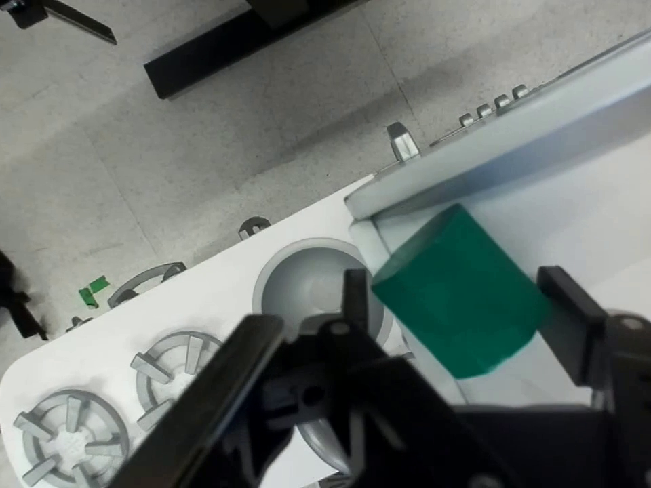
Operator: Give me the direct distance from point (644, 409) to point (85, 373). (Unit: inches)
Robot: Just about 26.3in.
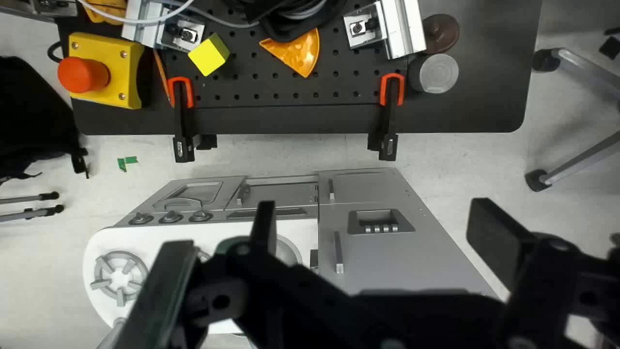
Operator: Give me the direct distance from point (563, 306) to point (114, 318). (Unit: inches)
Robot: Just about 40.5in.
